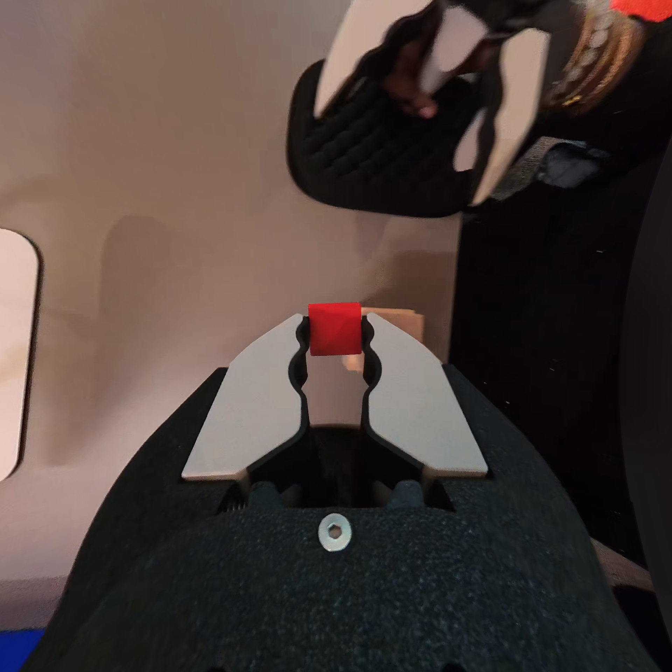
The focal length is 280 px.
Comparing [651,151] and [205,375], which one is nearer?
[205,375]

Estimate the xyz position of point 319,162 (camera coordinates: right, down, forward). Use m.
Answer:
(-0.014, -0.152, 0.247)

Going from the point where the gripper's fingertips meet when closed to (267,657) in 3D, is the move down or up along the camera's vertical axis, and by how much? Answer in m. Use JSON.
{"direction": "down", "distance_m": 0.051}

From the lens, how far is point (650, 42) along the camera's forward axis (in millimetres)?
239

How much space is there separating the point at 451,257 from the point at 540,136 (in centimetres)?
21.6

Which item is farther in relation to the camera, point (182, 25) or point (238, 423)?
point (182, 25)

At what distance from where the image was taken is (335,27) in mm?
263

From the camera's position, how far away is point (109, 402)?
0.26 meters

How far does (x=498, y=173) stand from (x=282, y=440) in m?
0.19

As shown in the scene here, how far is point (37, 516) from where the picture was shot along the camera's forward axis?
0.26 metres

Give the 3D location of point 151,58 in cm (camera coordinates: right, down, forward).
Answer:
(-16.5, -24.9, 25.3)

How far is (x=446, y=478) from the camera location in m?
0.06

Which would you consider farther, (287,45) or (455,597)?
(287,45)

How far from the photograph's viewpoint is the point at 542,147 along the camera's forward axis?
18.37 inches

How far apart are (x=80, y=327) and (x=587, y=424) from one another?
467mm

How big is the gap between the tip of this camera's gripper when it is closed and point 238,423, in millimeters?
80

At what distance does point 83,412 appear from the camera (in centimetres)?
25.7

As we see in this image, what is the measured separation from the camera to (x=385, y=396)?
0.08 metres

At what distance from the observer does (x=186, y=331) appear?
0.859ft

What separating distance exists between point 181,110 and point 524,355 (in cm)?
39.8

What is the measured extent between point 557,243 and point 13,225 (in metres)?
0.51

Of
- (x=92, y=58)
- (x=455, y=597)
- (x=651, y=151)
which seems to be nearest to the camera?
(x=455, y=597)

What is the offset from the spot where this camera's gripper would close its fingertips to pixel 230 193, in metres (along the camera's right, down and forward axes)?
(-0.097, -0.124, 0.117)

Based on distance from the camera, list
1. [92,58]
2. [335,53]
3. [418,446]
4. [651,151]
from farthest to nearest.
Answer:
[651,151] > [92,58] > [335,53] > [418,446]

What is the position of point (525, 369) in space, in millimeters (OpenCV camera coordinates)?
(188, 33, 280)

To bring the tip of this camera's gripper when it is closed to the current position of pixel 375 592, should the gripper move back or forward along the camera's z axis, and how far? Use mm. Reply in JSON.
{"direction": "back", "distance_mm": 102}

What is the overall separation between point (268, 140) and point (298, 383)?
0.26m
